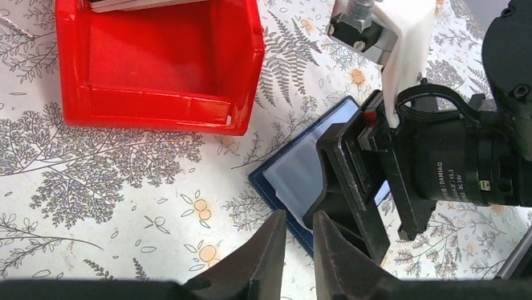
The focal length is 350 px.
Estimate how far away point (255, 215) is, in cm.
28.2
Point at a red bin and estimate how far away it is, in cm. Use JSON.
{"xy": [160, 64], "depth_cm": 28.3}
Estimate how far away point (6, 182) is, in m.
0.21
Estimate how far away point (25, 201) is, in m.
0.21
